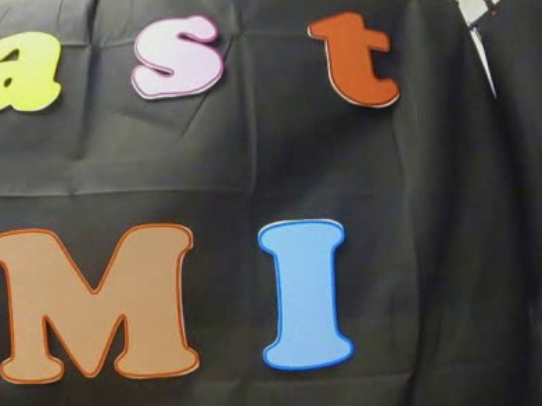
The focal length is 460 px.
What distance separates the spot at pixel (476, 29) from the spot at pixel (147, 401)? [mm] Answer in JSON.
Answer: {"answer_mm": 1318}
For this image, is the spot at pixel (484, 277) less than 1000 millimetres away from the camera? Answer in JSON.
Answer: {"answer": true}
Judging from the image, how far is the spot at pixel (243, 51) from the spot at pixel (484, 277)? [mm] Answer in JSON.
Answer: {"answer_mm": 706}
